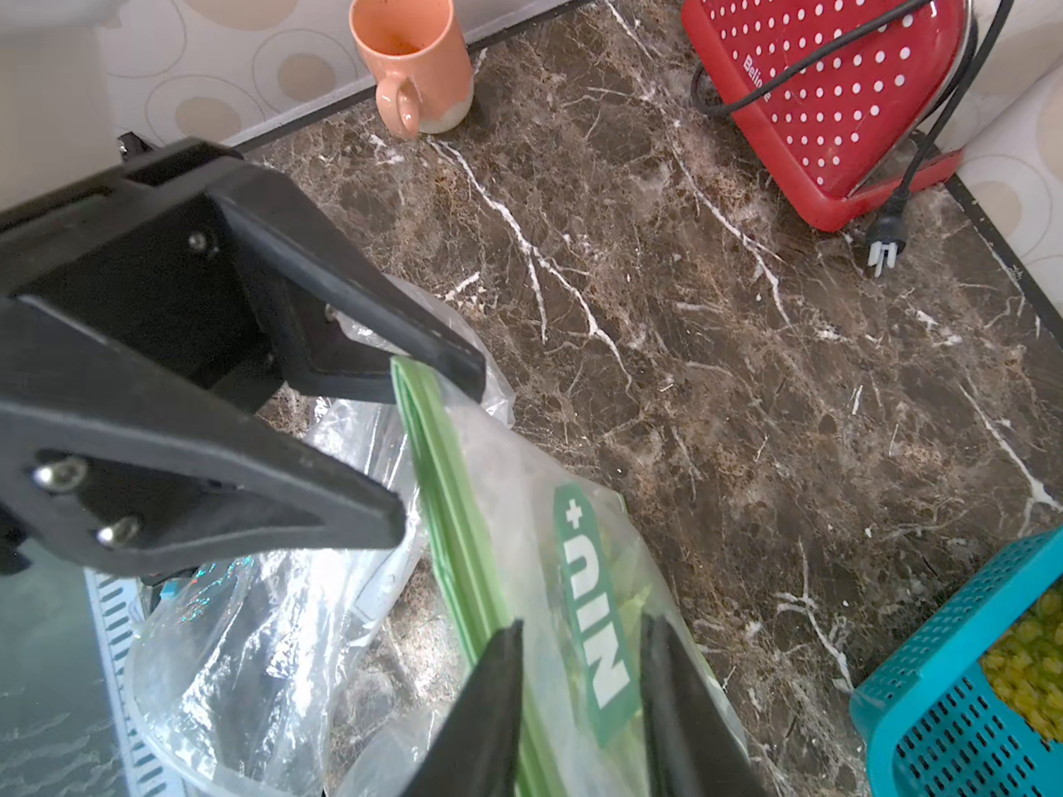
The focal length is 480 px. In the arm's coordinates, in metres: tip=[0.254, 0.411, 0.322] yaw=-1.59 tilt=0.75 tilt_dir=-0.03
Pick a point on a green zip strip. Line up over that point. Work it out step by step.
Green zip strip: pixel (458, 531)
Spot straight below the gripper: (579, 559)
Gap right in the image ≈ -0.030 m
Gap up in the image ≈ 0.021 m
Image right, in the arm's axes = (cos(yaw), sin(yaw)) = (cos(-1.59), sin(-1.59)) = (-0.019, -1.000)
Image up, in the arm's axes = (-sin(yaw), cos(yaw)) = (1.000, -0.019)
Move = gap right × image right + gap up × image up = -0.030 × (-0.019, -1.000) + 0.021 × (1.000, -0.019) = (0.022, 0.030) m
New position = tip + move = (0.254, 0.411) + (0.022, 0.030) = (0.276, 0.441) m
Distance to move = √(0.022² + 0.030²) = 0.037 m
Lined up to begin with (within 0.02 m)? 0.037 ≥ 0.02, so no
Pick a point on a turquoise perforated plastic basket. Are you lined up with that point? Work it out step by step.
Turquoise perforated plastic basket: pixel (953, 752)
Spot straight below the gripper: (579, 559)
Gap right in the image ≈ 0.278 m
Gap up in the image ≈ -0.126 m
Image right, in the arm's axes = (cos(yaw), sin(yaw)) = (cos(-1.59), sin(-1.59)) = (-0.019, -1.000)
Image up, in the arm's axes = (-sin(yaw), cos(yaw)) = (1.000, -0.019)
Move = gap right × image right + gap up × image up = 0.278 × (-0.019, -1.000) + (-0.126) × (1.000, -0.019) = (-0.131, -0.276) m
New position = tip + move = (0.254, 0.411) + (-0.131, -0.276) = (0.123, 0.135) m
Distance to move = √((-0.131)² + (-0.276)²) = 0.306 m
Lined up (within 0.02 m)? 0.306 ≥ 0.02, so no
